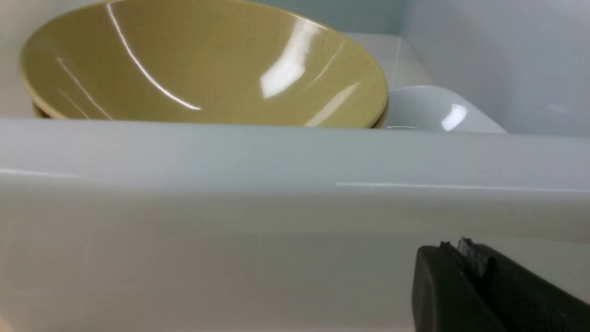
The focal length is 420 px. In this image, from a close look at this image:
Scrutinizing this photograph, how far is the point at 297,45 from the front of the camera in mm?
359

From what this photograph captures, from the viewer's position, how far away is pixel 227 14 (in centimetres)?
36.8

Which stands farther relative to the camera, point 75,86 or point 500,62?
point 500,62

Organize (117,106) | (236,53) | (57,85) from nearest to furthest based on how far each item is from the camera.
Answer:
(57,85) → (117,106) → (236,53)

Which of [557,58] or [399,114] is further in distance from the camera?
[399,114]

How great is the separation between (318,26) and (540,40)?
17.9 centimetres

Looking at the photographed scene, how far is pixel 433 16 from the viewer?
0.529 meters

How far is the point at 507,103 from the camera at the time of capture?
372 mm

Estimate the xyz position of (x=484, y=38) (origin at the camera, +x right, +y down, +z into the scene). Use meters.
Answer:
(0.185, -0.131, 0.413)

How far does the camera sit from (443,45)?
497 millimetres

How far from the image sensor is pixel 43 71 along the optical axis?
0.794 ft

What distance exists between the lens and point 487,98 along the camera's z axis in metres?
0.403

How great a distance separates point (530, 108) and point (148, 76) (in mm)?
308

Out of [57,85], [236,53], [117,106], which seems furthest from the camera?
[236,53]

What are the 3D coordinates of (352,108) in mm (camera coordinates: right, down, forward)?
(39, -43, 288)

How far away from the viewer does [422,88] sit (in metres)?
0.392

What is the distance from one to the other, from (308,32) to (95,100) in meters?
0.181

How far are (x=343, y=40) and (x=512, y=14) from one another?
0.527 ft

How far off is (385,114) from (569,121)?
0.150m

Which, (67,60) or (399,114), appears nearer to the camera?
(67,60)

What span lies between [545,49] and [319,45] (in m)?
0.178

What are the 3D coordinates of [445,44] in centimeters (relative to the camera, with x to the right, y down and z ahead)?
(17.5, -14.9, 49.2)

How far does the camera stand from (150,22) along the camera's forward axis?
335mm
